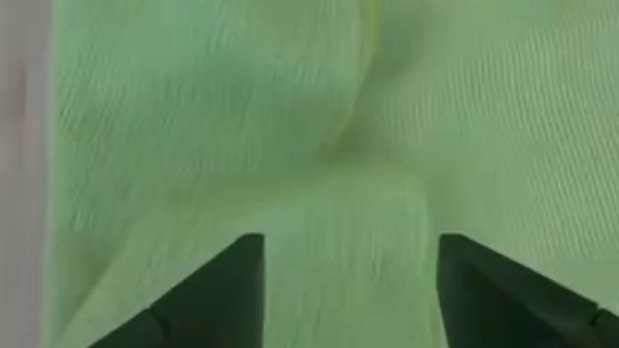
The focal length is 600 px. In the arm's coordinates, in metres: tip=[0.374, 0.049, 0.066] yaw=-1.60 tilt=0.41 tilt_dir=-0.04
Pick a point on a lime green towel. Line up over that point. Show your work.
Lime green towel: pixel (396, 43)
Going straight down, the gripper lands at: (329, 229)
Error right in the image ≈ 0.021 m
Error up in the image ≈ 0.059 m
Image right, in the arm's axes = (cos(yaw), sin(yaw)) = (cos(-1.60), sin(-1.60)) = (-0.029, -1.000)
Image up, in the arm's axes = (-sin(yaw), cos(yaw)) = (1.000, -0.029)
Move = error right × image right + error up × image up = 0.021 × (-0.029, -1.000) + 0.059 × (1.000, -0.029) = (0.058, -0.023) m
Target = tip + move = (0.374, 0.049) + (0.058, -0.023) = (0.432, 0.026) m
Length of the move = √(0.058² + (-0.023)²) = 0.062 m
Lined up before moving (within 0.02 m)? 0.062 ≥ 0.02, so no
